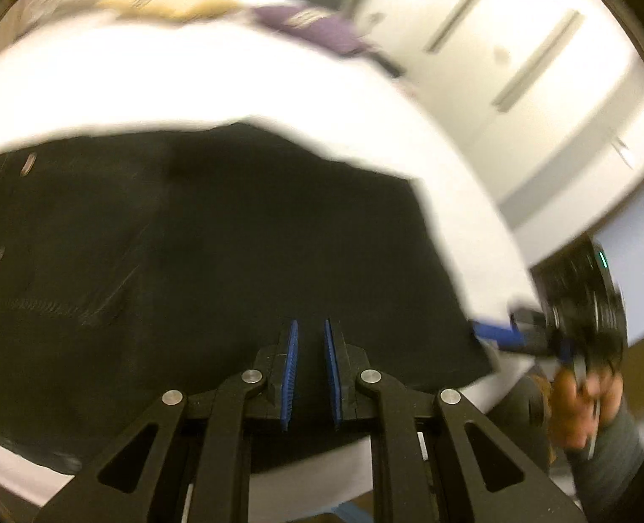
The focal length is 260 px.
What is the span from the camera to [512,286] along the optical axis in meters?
0.419

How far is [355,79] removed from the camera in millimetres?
634

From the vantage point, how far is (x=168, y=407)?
0.060 m

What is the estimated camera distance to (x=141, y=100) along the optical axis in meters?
0.239

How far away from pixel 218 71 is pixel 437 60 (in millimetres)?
1969

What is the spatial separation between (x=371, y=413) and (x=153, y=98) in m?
0.401

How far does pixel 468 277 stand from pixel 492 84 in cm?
171.4

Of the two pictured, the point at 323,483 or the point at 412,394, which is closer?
the point at 412,394

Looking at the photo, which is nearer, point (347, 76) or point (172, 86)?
point (172, 86)

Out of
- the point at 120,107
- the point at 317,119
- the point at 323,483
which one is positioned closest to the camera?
the point at 323,483

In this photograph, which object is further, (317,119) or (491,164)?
(491,164)

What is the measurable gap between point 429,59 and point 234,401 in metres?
2.372

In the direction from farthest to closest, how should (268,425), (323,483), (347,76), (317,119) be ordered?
(347,76), (317,119), (323,483), (268,425)

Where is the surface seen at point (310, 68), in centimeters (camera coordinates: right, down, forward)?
(-2.3, -47.8, 52.8)

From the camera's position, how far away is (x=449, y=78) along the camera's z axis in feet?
4.664

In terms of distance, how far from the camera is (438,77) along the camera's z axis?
4.913ft

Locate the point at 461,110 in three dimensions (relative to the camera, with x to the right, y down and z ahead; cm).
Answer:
(96.6, -103.7, 141.3)

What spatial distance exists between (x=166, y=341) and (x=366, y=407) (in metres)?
0.107

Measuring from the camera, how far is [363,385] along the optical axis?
7.6cm

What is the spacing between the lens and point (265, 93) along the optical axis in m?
0.360

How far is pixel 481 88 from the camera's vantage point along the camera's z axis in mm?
1241

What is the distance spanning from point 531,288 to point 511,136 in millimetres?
1263

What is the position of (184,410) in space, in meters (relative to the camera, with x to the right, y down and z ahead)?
(-0.041, 0.044, 0.062)
